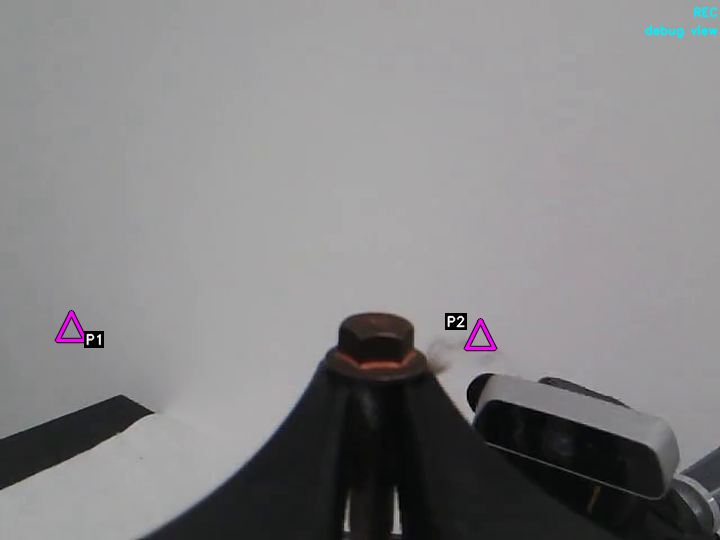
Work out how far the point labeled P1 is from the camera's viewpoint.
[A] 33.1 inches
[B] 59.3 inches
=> A
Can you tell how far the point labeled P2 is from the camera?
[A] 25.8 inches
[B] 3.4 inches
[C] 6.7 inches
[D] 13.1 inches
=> A
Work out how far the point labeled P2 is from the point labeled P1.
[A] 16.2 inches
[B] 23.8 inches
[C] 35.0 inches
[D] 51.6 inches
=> B
